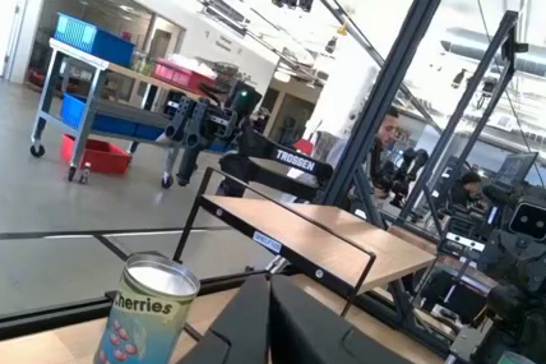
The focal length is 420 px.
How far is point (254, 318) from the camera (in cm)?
7.8
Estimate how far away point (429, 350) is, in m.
0.706
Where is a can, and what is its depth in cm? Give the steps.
Location: (157, 293)
Edge pixels: (112, 309), (178, 335)
Size in pixels = sqrt((178 - 112)**2 + (335 - 309)**2) = 71 px
True size ~ 6.1 cm
Depth = focal length * true size / size in pixels = 420 * 6.1 / 71 = 36.1 cm
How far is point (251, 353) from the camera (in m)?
0.065
